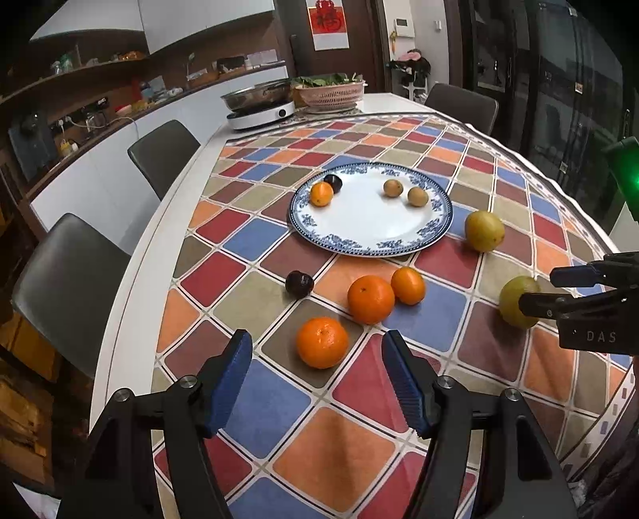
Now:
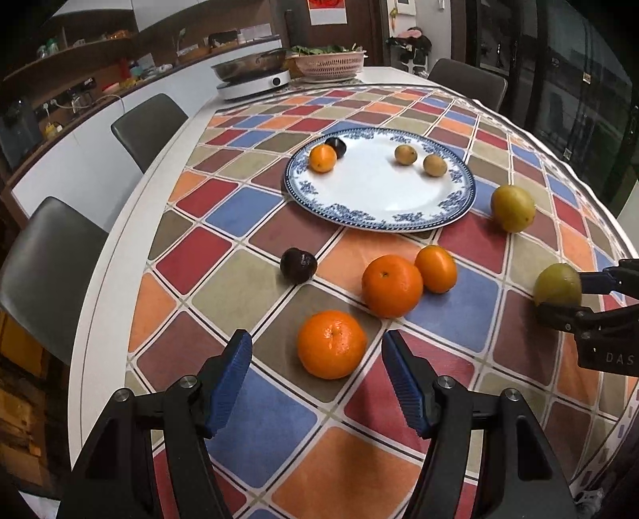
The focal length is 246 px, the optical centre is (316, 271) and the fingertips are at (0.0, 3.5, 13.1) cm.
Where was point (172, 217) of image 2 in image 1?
[193, 242]
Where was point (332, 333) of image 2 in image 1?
[322, 331]
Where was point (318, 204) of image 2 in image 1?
[316, 234]
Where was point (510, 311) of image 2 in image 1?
[476, 319]
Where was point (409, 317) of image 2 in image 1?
[385, 323]
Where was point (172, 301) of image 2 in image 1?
[196, 312]
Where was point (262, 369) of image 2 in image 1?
[270, 363]
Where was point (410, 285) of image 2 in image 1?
[383, 298]
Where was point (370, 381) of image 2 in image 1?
[354, 371]
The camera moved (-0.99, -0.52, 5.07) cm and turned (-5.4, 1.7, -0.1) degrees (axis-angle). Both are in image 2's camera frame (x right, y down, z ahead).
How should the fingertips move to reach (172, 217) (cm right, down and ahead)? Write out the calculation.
Match in image 1: (193, 242)
Lens distortion: too large to triangulate
Depth ≈ 26.8 cm
Right of the camera ≈ -18.3 cm
Down from the camera ≈ -6.9 cm
Offset = (right, down, depth) - fingertips = (-18.3, -6.9, 26.8) - (0.0, 3.5, 13.1) = (-18.3, -10.4, 13.7) cm
Would the fingertips close on that exact spot? no
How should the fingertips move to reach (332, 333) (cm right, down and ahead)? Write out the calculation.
Match in image 1: (322, 331)
Lens distortion: small
Without the rotation = (322, 331) rotated by (5.4, -1.7, 0.1) degrees = (315, 307)
Shift in y = 307 - 333 = -26 px
Pixels from centre = 307 - 271 = 36 px
Depth = (focal length · move down - pixels from centre · move ahead) / shift = (246 · (-0.52) - 36 · 5.07) / (-26) = (-127.92 - 182.52) / (-26) = -310.44 / (-26) = 11.9 cm
Right of the camera = (x - centre x) · depth / focal length = (332 - 316) · 11.9 / 246 = 0.8 cm
Down from the camera = (y - centre y) · depth / focal length = (333 - 271) · 11.9 / 246 = 3.0 cm
Offset = (right, down, depth) - fingertips = (0.8, 3.0, 11.9) - (0.0, 3.5, 13.1) = (0.8, -0.5, -1.2) cm
Would the fingertips close on that exact spot? yes
